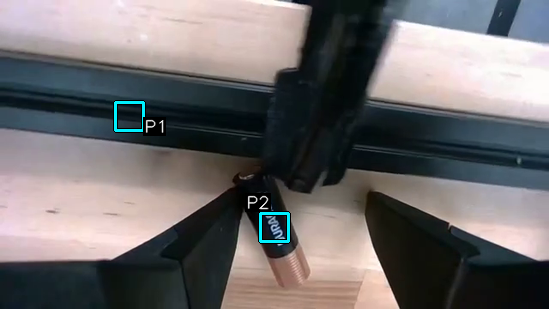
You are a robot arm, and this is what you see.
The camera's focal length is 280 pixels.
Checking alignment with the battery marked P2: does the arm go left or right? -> left
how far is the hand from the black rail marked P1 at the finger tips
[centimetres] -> 6.9
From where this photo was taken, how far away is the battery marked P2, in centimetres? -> 9.3
